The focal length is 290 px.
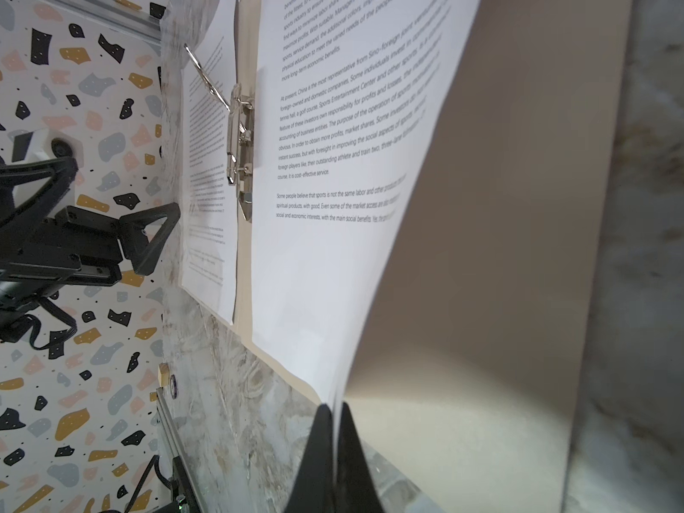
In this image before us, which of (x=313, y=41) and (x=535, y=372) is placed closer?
(x=535, y=372)

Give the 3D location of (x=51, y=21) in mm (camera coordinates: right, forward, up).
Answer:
(-506, 481, 385)

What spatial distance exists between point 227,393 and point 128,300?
0.447 metres

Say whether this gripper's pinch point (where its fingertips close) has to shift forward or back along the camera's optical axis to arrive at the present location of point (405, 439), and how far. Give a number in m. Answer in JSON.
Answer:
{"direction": "forward", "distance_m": 0.038}

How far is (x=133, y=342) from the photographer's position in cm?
62.0

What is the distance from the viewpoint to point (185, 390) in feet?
1.491

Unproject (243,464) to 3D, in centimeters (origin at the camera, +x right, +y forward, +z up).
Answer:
(-9.8, 28.3, -19.3)

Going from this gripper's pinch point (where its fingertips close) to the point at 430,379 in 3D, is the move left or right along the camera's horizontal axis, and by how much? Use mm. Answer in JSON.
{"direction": "right", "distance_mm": 41}

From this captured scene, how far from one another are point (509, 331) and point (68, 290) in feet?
2.419

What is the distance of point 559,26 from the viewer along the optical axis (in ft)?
0.281

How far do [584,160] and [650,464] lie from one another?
0.077m

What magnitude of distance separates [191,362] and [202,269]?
0.152 meters

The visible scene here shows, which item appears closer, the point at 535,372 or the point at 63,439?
the point at 535,372

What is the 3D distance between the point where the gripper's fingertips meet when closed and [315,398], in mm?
95

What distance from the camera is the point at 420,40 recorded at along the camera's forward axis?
0.119 metres

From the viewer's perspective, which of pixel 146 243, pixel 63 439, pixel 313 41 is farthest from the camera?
pixel 63 439

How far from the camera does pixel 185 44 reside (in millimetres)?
412

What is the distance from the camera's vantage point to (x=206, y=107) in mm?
337

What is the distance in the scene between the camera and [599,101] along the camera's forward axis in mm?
80

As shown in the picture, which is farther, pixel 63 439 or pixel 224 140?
pixel 63 439

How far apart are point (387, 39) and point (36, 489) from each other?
90.6 centimetres

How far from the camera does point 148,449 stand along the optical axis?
66.4cm

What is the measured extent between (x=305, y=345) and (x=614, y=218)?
0.526 ft

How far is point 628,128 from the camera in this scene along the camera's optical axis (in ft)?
0.256

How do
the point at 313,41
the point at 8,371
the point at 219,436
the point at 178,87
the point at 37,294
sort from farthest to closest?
the point at 8,371 → the point at 178,87 → the point at 219,436 → the point at 37,294 → the point at 313,41

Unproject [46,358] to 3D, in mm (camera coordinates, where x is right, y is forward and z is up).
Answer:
(-567, 534, -183)

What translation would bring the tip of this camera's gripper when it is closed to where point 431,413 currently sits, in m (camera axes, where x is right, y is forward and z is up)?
(0.042, 0.028, -0.012)
